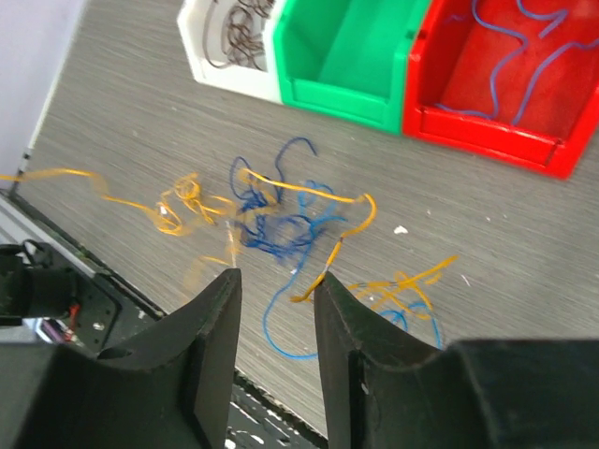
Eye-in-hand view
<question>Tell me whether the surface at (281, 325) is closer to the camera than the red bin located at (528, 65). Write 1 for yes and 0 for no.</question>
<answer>0</answer>
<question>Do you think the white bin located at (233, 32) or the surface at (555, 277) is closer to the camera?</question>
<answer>surface at (555, 277)</answer>
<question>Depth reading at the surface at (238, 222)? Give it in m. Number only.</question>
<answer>0.426</answer>
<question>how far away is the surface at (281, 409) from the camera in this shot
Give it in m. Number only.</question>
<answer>0.375</answer>
